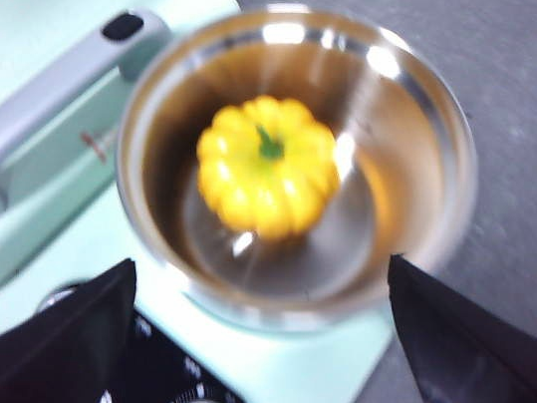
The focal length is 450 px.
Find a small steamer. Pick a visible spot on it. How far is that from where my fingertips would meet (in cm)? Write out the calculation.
Where the fingertips would meet: pixel (264, 272), depth ≈ 12.3 cm
Small steamer: pixel (402, 176), depth ≈ 23.9 cm
Ahead = object depth − fingertip depth = 23.9 − 12.3 = 11.6 cm
Right of the fingertips ≈ 7.4 cm
Down from the fingertips ≈ -2.3 cm
Total distance = √(ahead² + right² + down²) = √(11.6² + 7.4² + (-2.3)²) = 14.0 cm
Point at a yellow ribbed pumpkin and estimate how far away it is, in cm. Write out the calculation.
Location: (268, 166)
Edges: (265, 97), (270, 241)
Span in pixels = √((270 − 265)² + (241 − 97)²) = 144 px
True span ≈ 7.9 cm
Depth = focal length × true span / span in pixels = 450 × 7.9 / 144 = 24.7 cm
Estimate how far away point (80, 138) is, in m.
0.249
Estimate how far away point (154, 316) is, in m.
0.245
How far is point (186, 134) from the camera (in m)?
0.242
